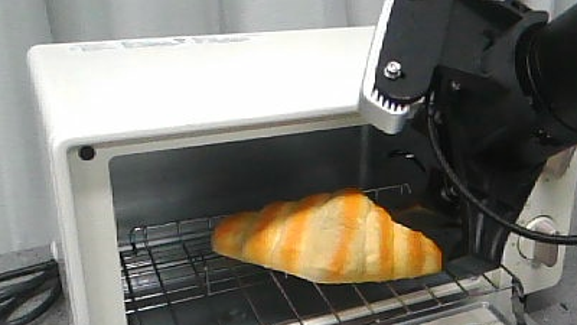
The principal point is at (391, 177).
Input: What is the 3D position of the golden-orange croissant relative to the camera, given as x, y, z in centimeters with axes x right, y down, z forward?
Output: (-4.3, 4.0, 45.6)
